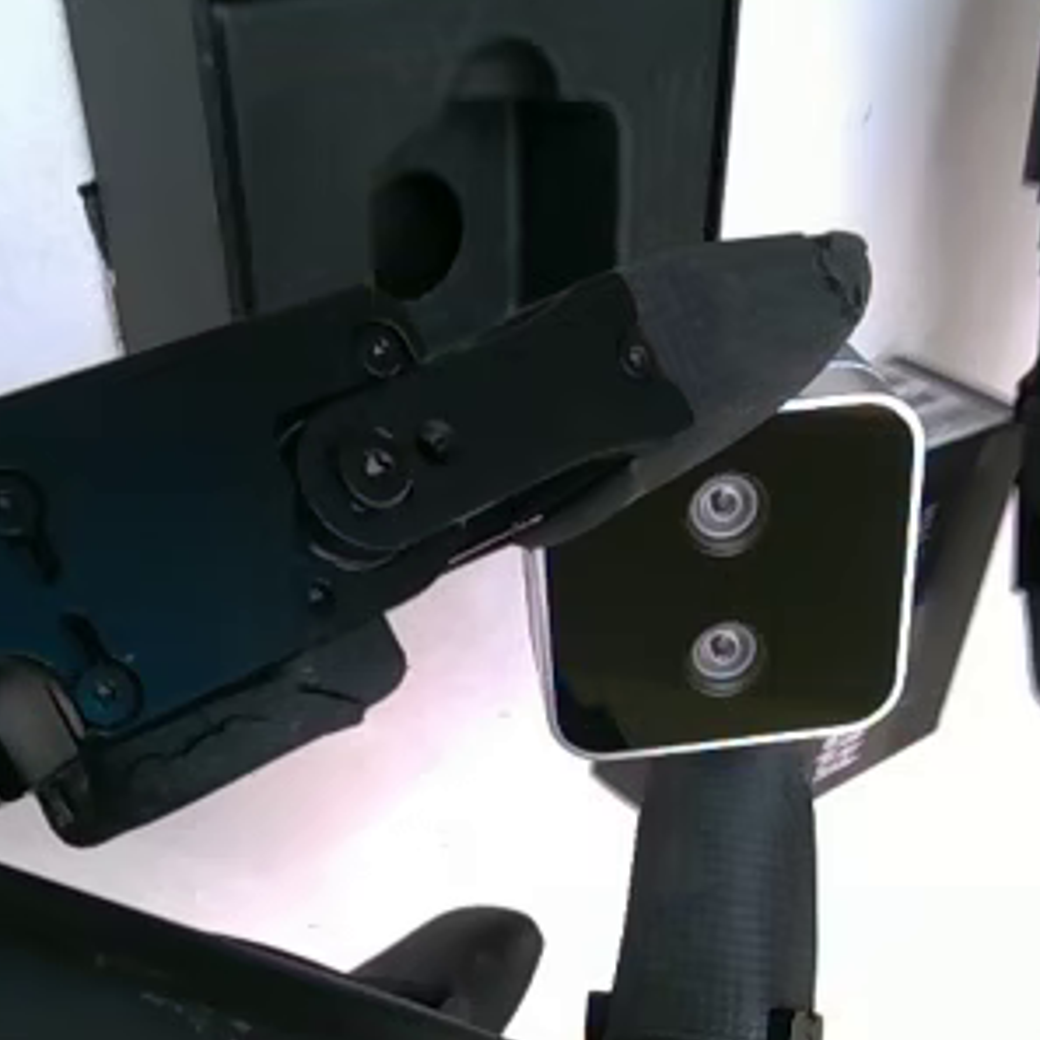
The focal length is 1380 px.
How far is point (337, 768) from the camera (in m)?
0.267
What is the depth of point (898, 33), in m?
0.274
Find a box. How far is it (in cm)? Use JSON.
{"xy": [456, 103], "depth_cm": 17.4}
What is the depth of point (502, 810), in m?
0.307
